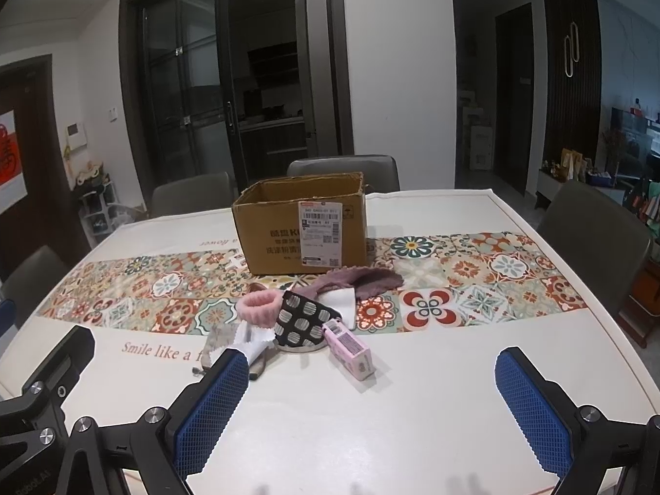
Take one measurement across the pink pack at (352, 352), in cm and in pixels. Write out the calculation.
True span ≈ 8.7 cm
Endpoints: (325, 323), (372, 374)
Apparent span = sqrt((372 - 325)^2 + (374 - 323)^2) = 69 px
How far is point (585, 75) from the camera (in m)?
1.794
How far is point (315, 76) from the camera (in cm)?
152.9
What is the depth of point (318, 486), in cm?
23.7
